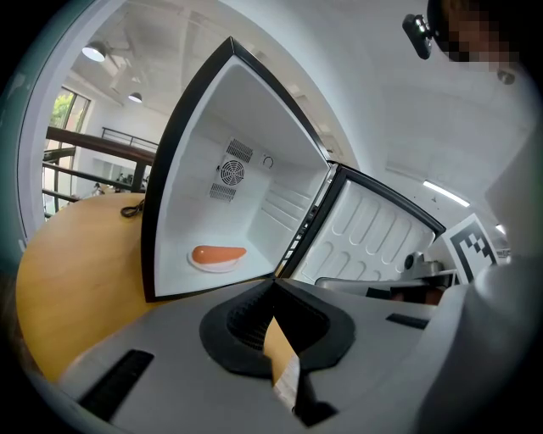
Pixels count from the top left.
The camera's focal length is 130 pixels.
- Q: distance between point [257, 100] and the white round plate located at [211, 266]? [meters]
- ~0.340 m
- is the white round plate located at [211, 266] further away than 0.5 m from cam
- nope
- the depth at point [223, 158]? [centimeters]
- ~30.9 cm
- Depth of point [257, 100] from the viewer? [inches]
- ~5.8 in
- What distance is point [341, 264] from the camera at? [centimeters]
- ~31.3 cm
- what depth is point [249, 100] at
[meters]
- ~0.150 m
